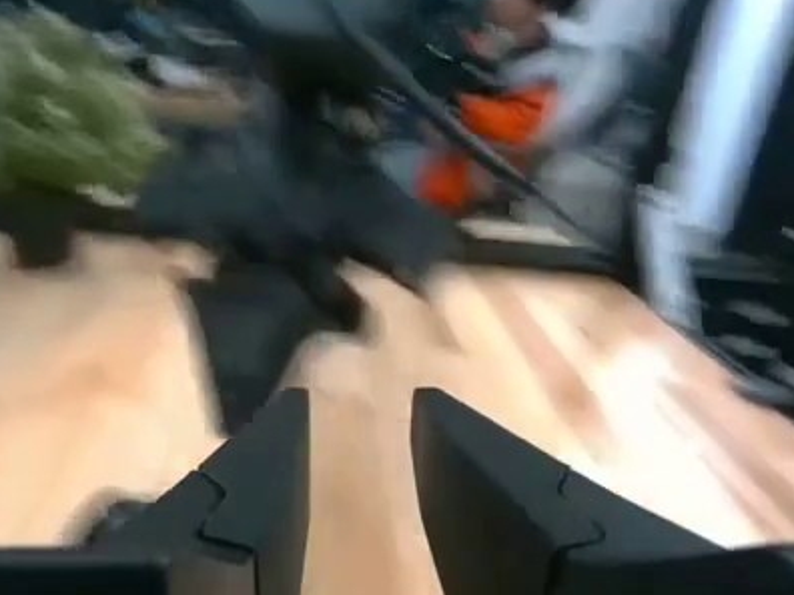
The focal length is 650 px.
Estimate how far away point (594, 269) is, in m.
0.74
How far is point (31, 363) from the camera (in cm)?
45.2
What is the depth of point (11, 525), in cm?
31.1
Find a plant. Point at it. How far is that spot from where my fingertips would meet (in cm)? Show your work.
Where the fingertips would meet: pixel (365, 423), depth ≈ 11.0 cm
Plant: pixel (27, 79), depth ≈ 51.0 cm
Forward = object depth - fingertip depth = 51.0 - 11.0 = 40.0 cm
Right of the fingertips ≈ -22.9 cm
Down from the fingertips ≈ -20.1 cm
Distance = sqrt(forward^2 + right^2 + down^2) = sqrt(40.0^2 + (-22.9)^2 + (-20.1)^2) = 50.3 cm
